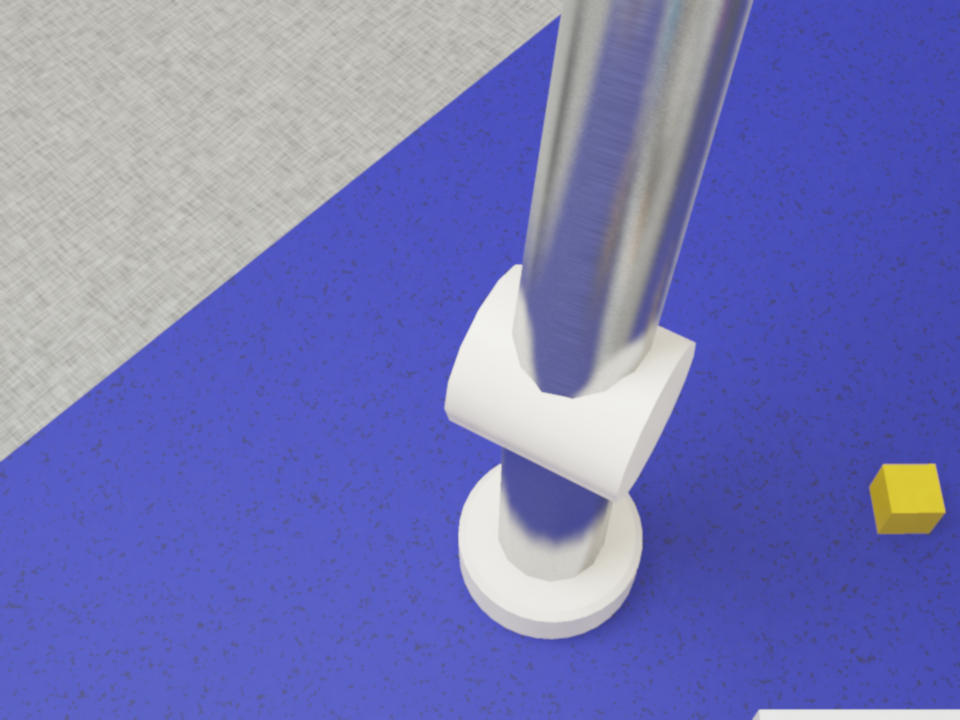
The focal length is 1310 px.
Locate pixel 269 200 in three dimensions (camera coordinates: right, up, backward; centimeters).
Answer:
(-32.5, 24.7, -202.7)

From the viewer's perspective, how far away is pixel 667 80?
397 millimetres

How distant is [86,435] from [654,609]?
0.342 meters

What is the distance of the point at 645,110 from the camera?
15.97 inches

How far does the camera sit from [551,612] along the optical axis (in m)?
0.678

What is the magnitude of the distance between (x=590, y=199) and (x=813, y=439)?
378 mm

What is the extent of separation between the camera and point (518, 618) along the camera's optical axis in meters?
0.685

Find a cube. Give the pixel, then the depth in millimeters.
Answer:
(906,499), 718 millimeters

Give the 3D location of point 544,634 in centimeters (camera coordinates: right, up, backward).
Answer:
(3.4, -14.6, -69.7)

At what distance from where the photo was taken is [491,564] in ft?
2.267

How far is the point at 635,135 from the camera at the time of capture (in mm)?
414

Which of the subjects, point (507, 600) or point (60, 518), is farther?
point (60, 518)

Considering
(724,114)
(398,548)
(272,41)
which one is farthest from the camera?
(272,41)

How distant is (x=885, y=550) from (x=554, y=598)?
0.196 metres

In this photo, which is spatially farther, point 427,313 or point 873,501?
point 427,313

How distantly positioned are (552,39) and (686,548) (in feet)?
1.282

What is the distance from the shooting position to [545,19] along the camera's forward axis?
2.225 m

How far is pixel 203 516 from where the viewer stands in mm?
742
